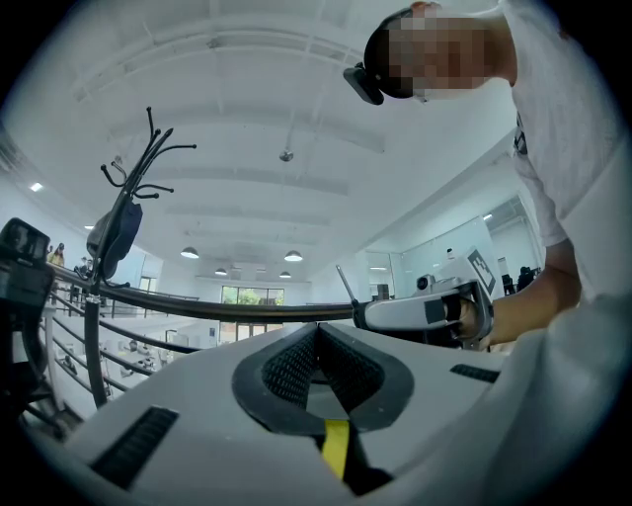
- depth at the spot at pixel (303, 182): 11.2 ft
- depth at the spot at pixel (259, 170): 9.8 ft
- depth at the spot at pixel (338, 160): 9.4 ft
- depth at the spot at pixel (252, 286): 19.5 ft
- depth at the spot at pixel (337, 181): 11.3 ft
- depth at the spot at pixel (432, 265): 11.4 ft
